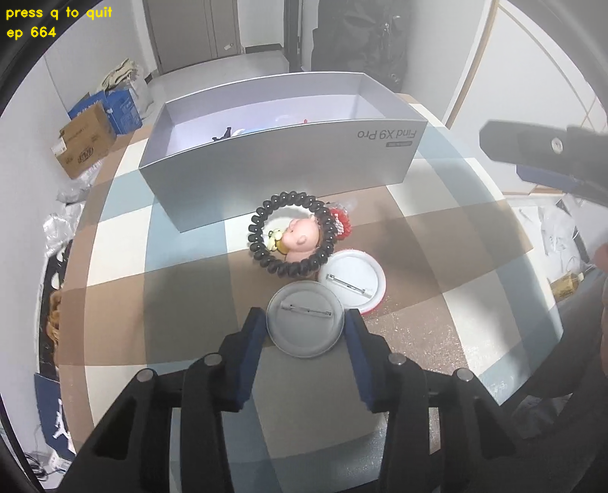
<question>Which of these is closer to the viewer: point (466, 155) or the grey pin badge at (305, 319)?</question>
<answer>the grey pin badge at (305, 319)</answer>
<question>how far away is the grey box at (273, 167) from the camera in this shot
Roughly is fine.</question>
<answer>about 13 cm</answer>
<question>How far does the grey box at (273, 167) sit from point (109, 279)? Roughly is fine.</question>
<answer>about 15 cm</answer>
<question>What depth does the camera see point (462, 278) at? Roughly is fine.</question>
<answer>about 14 cm</answer>
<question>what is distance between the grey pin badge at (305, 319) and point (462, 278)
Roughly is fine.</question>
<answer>about 11 cm</answer>
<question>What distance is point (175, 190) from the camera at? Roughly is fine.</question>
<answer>about 12 cm</answer>
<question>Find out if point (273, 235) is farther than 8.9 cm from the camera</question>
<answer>yes</answer>
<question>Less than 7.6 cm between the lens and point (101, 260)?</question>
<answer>no</answer>
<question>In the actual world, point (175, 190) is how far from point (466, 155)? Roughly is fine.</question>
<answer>about 29 cm</answer>
